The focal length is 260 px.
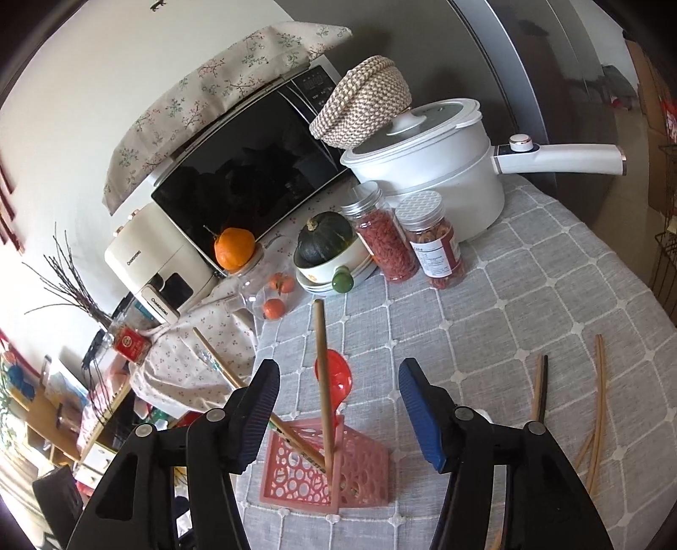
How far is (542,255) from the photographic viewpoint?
10.22 inches

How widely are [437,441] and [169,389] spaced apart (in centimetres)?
76.3

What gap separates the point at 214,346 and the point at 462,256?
57.5cm

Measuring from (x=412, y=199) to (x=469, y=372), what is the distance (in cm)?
20.4

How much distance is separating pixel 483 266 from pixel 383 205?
156mm

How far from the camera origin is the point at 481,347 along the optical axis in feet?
0.81

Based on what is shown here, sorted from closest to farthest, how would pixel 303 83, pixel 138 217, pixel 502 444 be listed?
pixel 502 444 → pixel 303 83 → pixel 138 217

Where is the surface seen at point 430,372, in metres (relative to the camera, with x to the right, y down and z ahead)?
(0.098, 0.082, 0.267)

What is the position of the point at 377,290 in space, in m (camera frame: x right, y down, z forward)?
(0.057, -0.011, 0.401)

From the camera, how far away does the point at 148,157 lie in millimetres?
329

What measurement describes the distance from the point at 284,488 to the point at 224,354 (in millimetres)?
506

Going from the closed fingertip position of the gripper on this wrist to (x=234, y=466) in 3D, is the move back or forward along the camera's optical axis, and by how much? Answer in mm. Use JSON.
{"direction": "back", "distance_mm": 68}

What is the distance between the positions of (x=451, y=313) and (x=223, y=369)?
25.8 centimetres

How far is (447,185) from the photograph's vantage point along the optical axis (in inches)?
11.16

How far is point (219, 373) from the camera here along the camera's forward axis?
2.022ft

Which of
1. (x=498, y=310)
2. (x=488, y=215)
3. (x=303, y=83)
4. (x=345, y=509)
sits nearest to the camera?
(x=345, y=509)

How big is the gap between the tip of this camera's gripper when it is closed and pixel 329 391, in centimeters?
1.8

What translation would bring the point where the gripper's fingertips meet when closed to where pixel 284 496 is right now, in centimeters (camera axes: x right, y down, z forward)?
(-4.8, 12.8, 3.6)

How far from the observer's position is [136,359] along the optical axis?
1.888 feet

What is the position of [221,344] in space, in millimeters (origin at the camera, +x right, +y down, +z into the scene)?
(-296, 117, 597)

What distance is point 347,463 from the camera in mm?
162

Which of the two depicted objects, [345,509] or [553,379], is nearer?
[553,379]

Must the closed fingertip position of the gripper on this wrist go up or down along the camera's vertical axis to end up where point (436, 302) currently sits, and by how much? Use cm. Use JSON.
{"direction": "up", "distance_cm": 3.0}

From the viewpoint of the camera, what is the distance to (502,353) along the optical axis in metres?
0.23

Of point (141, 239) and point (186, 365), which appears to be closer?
point (141, 239)

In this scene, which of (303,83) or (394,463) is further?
(303,83)

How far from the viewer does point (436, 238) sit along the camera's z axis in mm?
276
